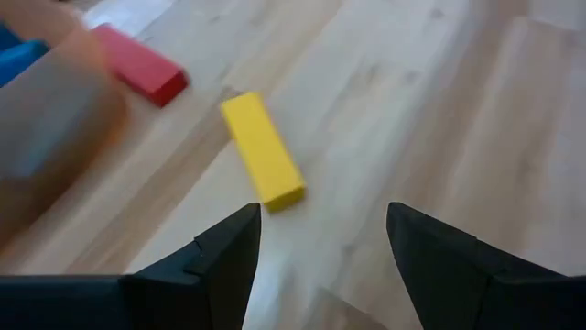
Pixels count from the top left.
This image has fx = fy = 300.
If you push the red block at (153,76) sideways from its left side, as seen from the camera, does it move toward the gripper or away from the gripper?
Toward the gripper
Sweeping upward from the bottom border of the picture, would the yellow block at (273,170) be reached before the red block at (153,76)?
Yes
